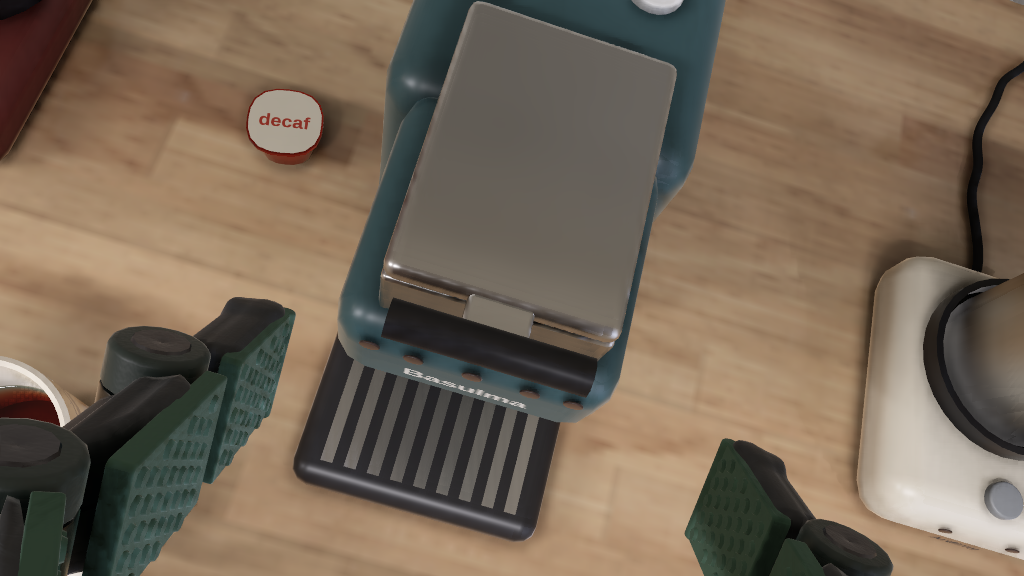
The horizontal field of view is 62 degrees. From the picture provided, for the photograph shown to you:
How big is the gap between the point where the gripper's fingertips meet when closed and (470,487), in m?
0.275

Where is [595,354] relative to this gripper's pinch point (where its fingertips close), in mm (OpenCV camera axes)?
(29, -13, 93)

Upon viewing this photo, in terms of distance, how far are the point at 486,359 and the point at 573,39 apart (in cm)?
11.1

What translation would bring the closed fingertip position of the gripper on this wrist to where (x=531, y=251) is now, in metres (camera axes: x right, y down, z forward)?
(0.009, -0.044, 0.081)

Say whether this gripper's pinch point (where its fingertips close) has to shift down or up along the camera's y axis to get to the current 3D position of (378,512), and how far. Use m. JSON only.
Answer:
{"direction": "down", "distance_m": 0.084}

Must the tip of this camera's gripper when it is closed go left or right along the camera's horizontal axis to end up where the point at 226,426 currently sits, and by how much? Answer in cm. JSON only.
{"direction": "left", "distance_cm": 4.6}

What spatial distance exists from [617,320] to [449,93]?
8.6 centimetres

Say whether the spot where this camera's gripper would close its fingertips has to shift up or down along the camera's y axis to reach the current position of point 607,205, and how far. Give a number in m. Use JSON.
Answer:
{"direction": "up", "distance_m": 0.058}

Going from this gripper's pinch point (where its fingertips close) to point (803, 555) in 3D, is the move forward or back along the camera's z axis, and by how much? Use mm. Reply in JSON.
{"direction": "back", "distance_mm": 28}

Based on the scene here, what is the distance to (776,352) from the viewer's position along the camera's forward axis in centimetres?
51.7

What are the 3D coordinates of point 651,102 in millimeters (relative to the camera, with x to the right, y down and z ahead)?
(45, -59, 273)

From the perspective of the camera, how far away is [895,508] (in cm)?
45.9

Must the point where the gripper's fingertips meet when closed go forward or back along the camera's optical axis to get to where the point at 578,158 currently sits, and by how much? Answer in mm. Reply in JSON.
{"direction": "forward", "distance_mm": 94}

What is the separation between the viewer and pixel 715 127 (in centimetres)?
56.3

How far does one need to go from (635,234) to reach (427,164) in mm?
66

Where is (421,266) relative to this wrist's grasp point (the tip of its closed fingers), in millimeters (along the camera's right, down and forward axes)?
(-22, -39, 74)

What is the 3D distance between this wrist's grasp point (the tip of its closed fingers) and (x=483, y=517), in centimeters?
27.7

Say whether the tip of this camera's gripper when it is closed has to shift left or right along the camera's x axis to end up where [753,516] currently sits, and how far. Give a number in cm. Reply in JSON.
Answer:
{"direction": "right", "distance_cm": 4.8}

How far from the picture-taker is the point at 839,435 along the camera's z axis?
506 millimetres

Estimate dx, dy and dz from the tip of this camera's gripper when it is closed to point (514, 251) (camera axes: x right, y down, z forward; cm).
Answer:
(0.4, -4.4, 8.0)
